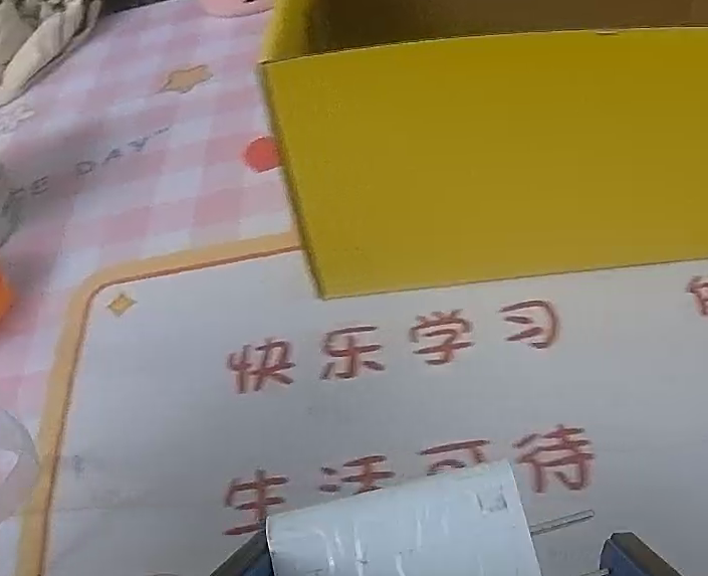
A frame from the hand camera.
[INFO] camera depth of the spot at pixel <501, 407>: 27.6 cm.
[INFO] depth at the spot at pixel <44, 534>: 26.9 cm.
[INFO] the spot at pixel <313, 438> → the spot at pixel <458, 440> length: 5.5 cm.
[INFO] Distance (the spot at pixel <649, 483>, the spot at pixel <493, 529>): 14.5 cm.
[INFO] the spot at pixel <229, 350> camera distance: 31.7 cm.
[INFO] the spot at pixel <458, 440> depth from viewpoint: 26.8 cm.
